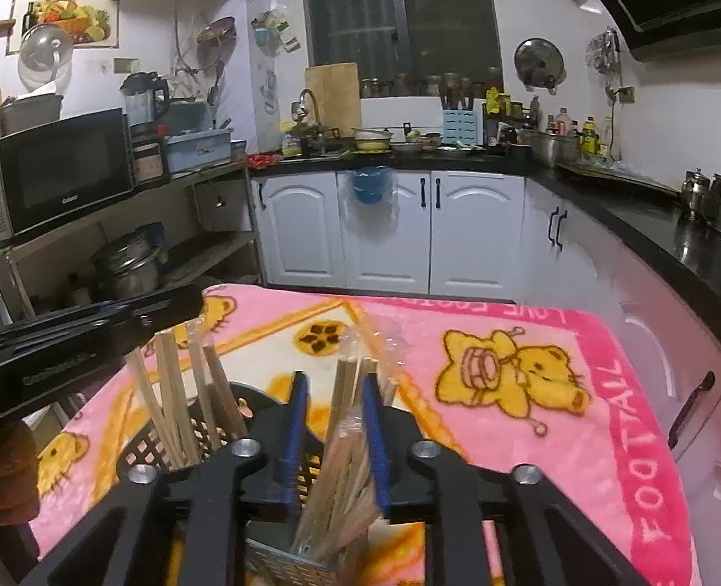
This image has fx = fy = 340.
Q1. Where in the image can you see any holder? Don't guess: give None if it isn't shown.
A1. 294,560

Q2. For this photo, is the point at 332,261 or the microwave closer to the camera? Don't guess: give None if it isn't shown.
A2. microwave

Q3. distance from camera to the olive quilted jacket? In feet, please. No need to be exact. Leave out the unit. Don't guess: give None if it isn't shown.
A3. None

